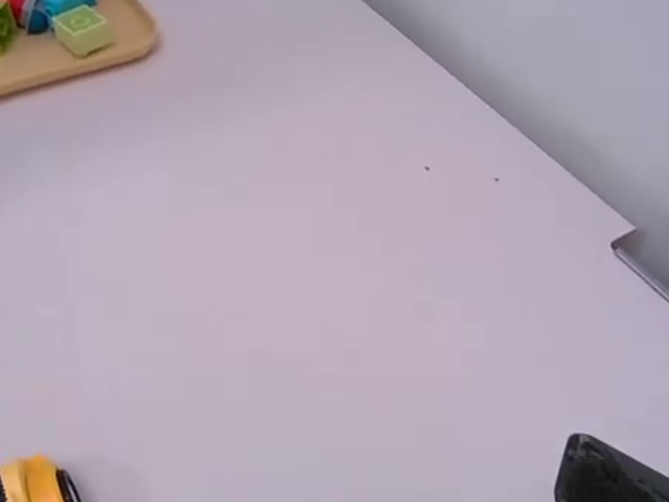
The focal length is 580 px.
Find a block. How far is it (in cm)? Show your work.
Location: (83, 30)
Endpoints: (59, 41), (105, 20)
Apparent size = √((105 − 59)² + (41 − 20)²) = 51 px
Actual size ≈ 4.0 cm
Depth = focal length × actual size ÷ apparent size = 580 × 4.0 ÷ 51 = 45.5 cm
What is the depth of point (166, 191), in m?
0.38
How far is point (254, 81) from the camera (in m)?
0.46
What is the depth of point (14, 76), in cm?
44.4
